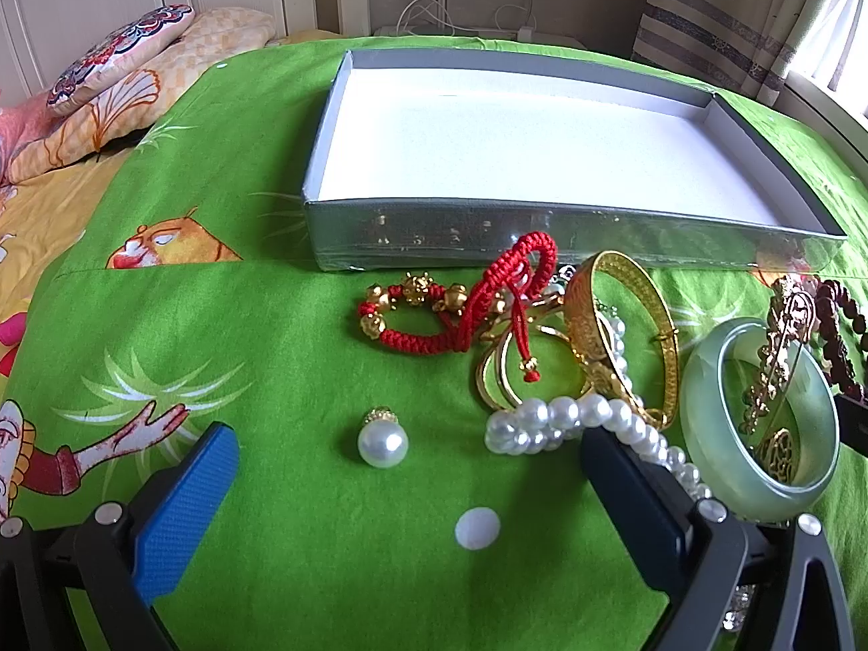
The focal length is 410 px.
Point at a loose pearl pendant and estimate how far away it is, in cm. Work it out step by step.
Location: (383, 443)
Edges: (358, 452), (402, 427)
Apparent size = sqrt((402 - 358)^2 + (452 - 427)^2) = 51 px
Actual size ≈ 1.4 cm
Depth = focal length * actual size / apparent size = 410 * 1.4 / 51 = 11.3 cm
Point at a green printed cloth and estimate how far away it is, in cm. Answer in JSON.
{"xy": [290, 340], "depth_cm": 13.5}
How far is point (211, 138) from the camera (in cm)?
22.1
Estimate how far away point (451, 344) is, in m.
0.128
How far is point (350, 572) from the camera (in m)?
0.092
